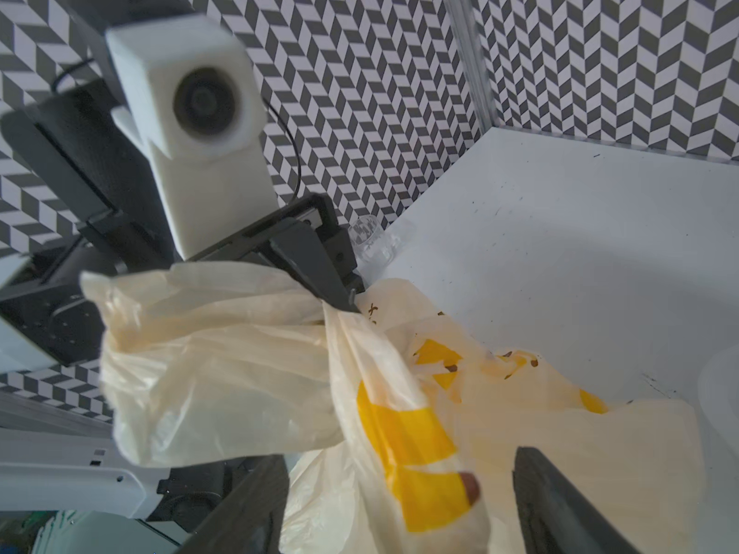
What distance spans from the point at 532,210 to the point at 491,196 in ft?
0.29

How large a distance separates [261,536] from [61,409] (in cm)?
75.5

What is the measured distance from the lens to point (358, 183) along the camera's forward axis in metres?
0.68

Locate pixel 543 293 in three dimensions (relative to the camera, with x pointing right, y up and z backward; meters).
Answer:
(0.234, -0.021, -0.417)

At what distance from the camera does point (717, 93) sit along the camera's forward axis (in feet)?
1.23

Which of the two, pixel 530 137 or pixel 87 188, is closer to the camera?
pixel 87 188

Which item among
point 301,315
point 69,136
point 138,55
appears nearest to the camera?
point 138,55

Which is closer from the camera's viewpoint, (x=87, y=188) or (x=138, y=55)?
(x=138, y=55)

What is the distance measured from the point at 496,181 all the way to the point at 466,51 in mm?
262

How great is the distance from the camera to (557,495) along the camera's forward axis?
0.226ft

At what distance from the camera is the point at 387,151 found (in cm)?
67.9

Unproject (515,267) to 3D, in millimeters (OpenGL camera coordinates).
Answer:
(220, 13, -466)

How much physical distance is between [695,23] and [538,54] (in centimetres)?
21.0

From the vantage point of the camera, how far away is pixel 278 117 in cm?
54.0

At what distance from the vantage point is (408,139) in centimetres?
69.1

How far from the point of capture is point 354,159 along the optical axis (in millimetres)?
651

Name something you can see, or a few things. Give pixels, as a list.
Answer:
- knot [336, 330]

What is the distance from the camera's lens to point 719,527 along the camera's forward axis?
0.23 m
